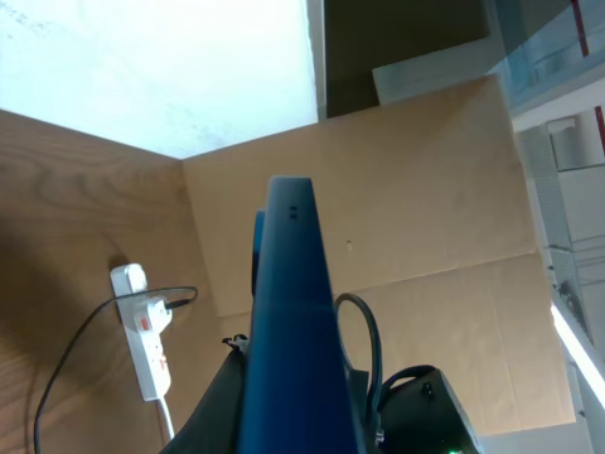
The point at (589,373) lies at roughly 2844 mm from the camera.
From where the picture was taken, the point at (536,183) is about 3066 mm away.
The point at (86,22) lies at roughly 313 mm from the camera.
The point at (357,134) has a depth from the camera of 937 mm.
